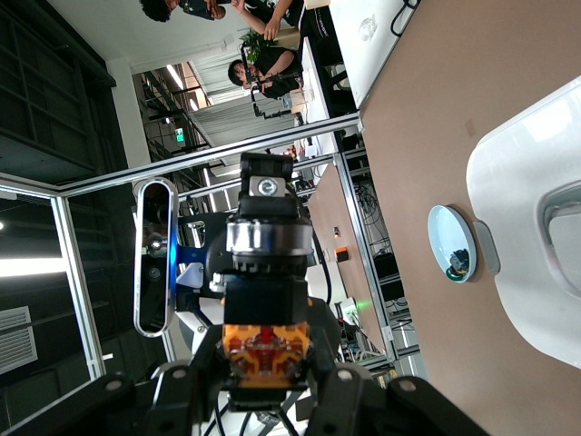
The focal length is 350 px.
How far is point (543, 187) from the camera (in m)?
0.299
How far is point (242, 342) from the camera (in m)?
0.130
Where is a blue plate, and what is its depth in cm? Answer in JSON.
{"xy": [451, 243], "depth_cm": 81.1}
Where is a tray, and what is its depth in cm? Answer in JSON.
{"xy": [526, 228], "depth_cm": 32.9}
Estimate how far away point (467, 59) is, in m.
0.610
